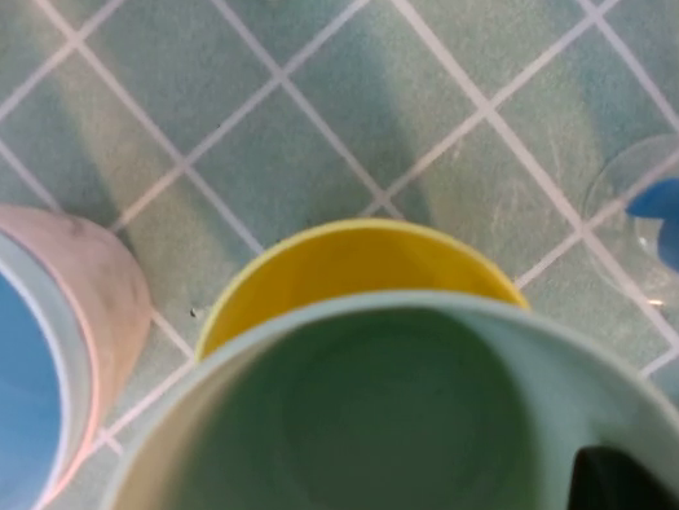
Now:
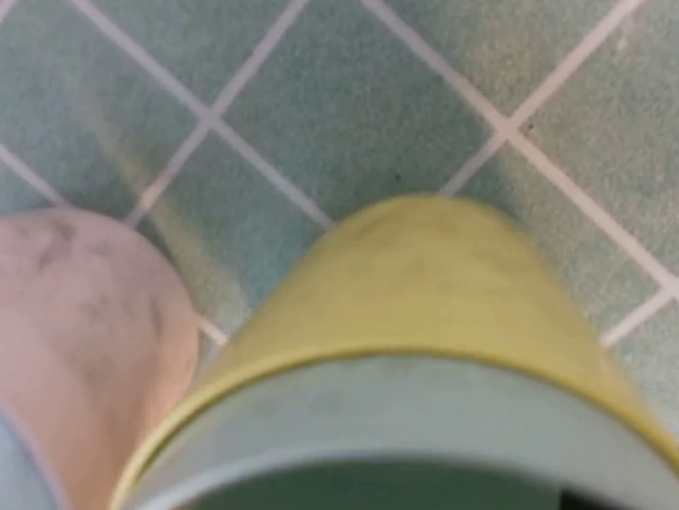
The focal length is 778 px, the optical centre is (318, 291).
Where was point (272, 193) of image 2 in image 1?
[220, 222]
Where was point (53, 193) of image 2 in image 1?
[55, 204]
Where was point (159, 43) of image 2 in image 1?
[156, 109]
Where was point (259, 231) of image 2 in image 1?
[207, 248]
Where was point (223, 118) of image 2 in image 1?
[193, 166]
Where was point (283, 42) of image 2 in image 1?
[242, 121]
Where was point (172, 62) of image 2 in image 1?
[163, 124]
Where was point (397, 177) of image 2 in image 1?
[308, 221]
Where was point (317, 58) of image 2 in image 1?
[264, 135]
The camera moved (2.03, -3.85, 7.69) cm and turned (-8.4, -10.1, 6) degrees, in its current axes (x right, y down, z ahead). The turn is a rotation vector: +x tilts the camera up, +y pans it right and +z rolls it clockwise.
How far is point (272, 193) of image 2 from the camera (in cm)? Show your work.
Same point in image 1: (220, 222)
Lens distortion: small
Corrected for the turn = (220, 222) rotated by (8.4, 10.1, -6) degrees = (344, 109)
Parallax in y = 109 - 193 = -84 px
Pixels from centre = 109 - 291 = -182 px
Depth = (focal length * move down - pixels from centre * move ahead) / parallax = (778 * (-3.85) - (-182) * 7.69) / (-84) = (-2995.3 - (-1399.58)) / (-84) = -1595.72 / (-84) = 19.0 cm
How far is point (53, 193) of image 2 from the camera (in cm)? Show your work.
Same point in image 1: (55, 204)
Lens distortion: small
Corrected for the turn = (55, 204) rotated by (8.4, 10.1, -6) degrees = (183, 113)
Parallax in x = 183 - 53 = 130 px
Pixels from centre = 183 - 318 = -135 px
Depth = (focal length * move right - pixels from centre * move ahead) / parallax = (778 * 2.03 - (-135) * 7.69) / 130 = (1579.34 - (-1038.15)) / 130 = 2617.49 / 130 = 20.1 cm
